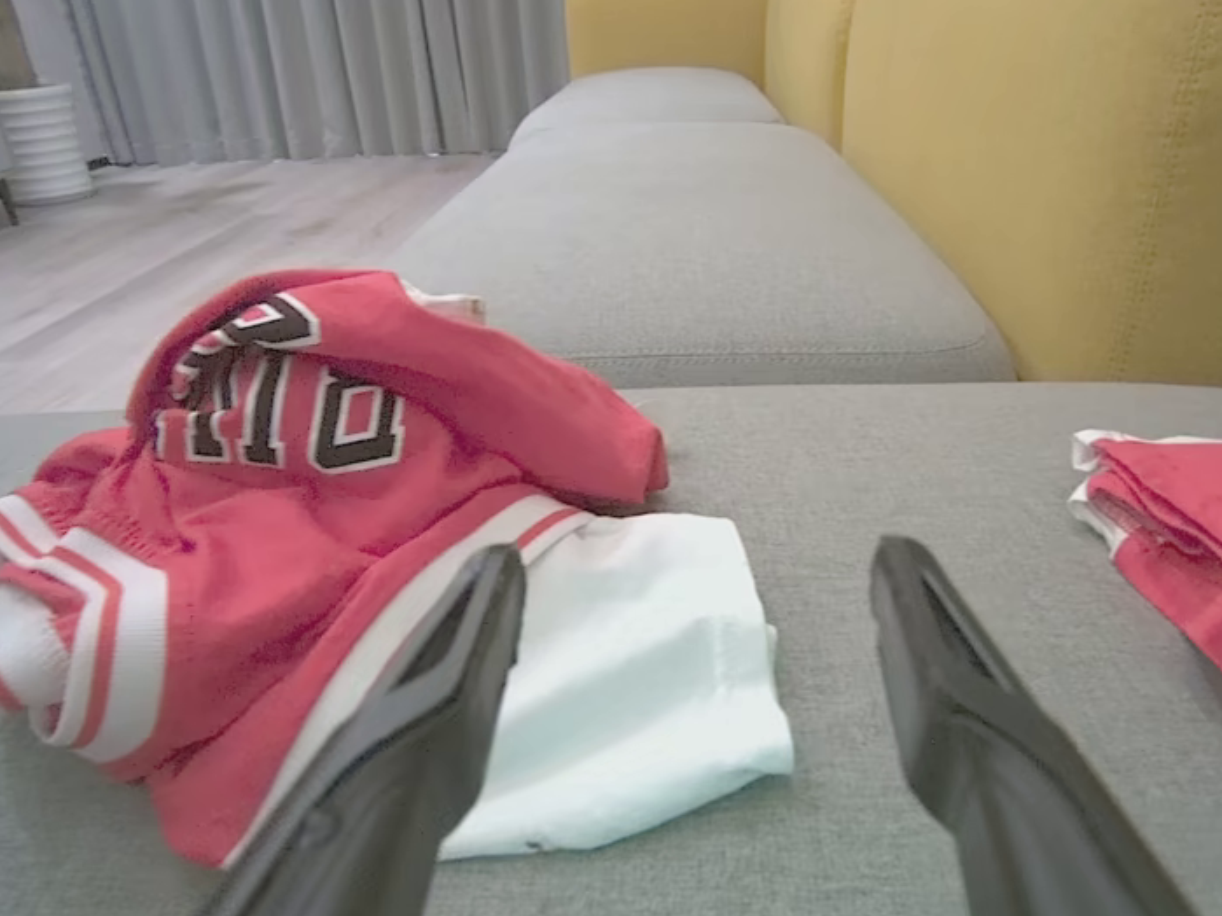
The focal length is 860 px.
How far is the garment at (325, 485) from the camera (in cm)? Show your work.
True span ~ 15.4 cm
Edges: (36, 732), (503, 335)
Span in the image = sqrt((503 - 36)**2 + (732 - 335)**2) = 613 px
Distance from the camera = focal length * true span / span in the image = 860 * 15.4 / 613 = 21.6 cm
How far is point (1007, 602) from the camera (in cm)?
28.1
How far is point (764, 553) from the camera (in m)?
0.302
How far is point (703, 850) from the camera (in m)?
0.204
